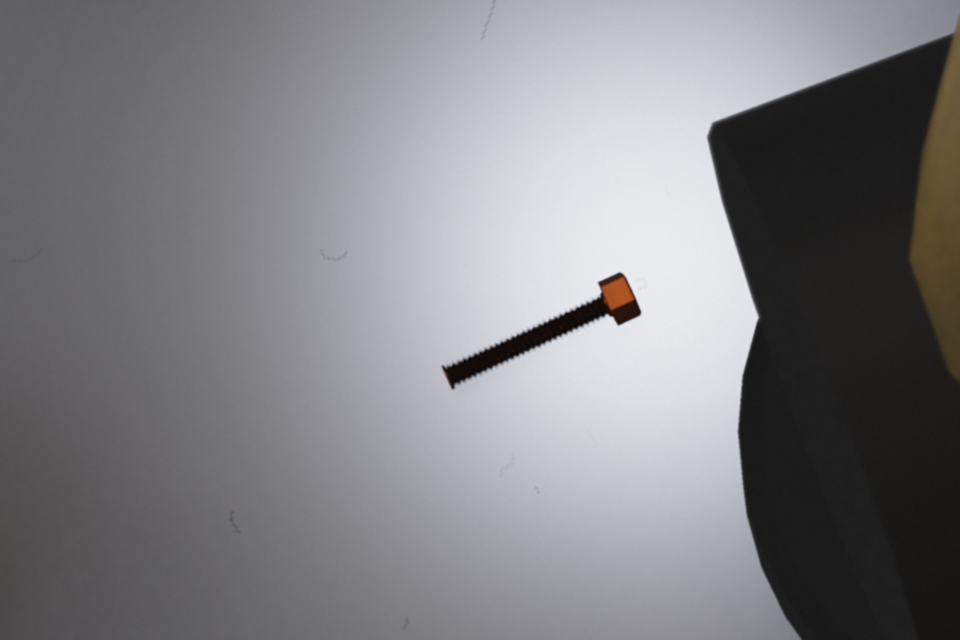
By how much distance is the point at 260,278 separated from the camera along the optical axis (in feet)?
1.613

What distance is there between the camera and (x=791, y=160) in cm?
33.0

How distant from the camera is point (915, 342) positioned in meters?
0.315

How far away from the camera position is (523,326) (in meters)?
0.484

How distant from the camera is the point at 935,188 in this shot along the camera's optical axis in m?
0.278

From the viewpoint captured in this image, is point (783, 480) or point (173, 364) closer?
point (783, 480)

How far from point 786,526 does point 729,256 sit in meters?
0.065

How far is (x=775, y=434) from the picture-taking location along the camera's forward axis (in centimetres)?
43.8

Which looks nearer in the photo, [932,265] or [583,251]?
[932,265]

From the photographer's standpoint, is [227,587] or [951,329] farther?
[227,587]

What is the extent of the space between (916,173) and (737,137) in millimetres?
27

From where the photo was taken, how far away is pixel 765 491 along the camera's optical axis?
437 millimetres

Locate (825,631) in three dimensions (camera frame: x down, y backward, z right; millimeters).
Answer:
(50, -432, 55)

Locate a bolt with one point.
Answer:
[608, 302]

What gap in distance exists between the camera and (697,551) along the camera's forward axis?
0.471 meters

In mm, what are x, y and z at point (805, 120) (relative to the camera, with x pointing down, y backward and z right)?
(-25, -338, 41)

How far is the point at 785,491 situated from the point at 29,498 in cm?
14.0

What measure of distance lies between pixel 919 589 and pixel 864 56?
0.186 metres
